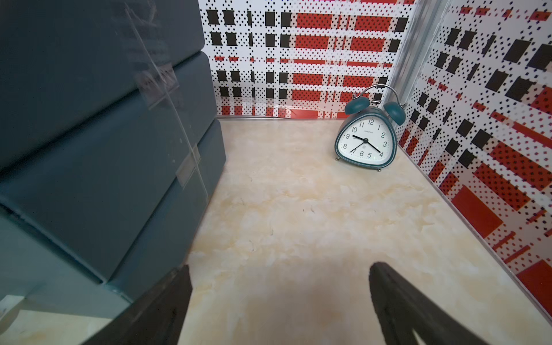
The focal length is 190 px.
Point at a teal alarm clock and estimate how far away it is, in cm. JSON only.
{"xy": [366, 137], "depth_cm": 28.7}
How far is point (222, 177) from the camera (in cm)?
29.8
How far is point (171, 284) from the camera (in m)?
0.081
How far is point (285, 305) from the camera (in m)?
0.176
